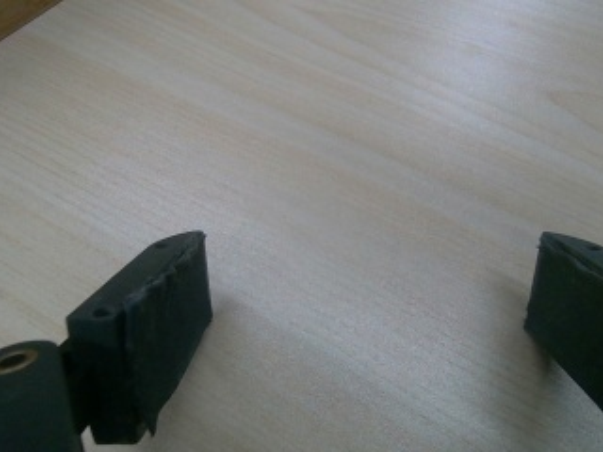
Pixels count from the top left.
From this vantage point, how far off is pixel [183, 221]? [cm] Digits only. 12.0
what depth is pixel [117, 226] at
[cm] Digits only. 12.1
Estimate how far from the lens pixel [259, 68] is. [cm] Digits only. 14.8
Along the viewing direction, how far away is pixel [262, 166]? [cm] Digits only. 12.8
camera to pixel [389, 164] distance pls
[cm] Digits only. 12.6
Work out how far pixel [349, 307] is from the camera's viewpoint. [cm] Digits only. 10.6
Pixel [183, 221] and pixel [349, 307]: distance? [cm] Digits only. 5.3
